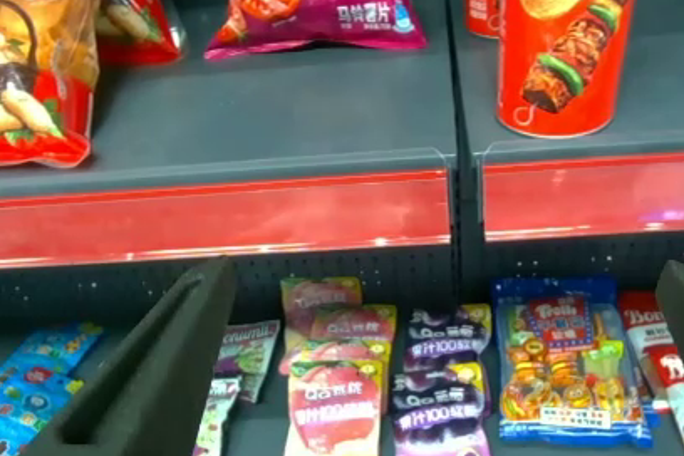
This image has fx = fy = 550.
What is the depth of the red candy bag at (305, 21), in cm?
41.2
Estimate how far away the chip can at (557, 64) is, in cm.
27.3
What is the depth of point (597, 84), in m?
0.273
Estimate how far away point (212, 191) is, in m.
0.297
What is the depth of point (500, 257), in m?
0.724
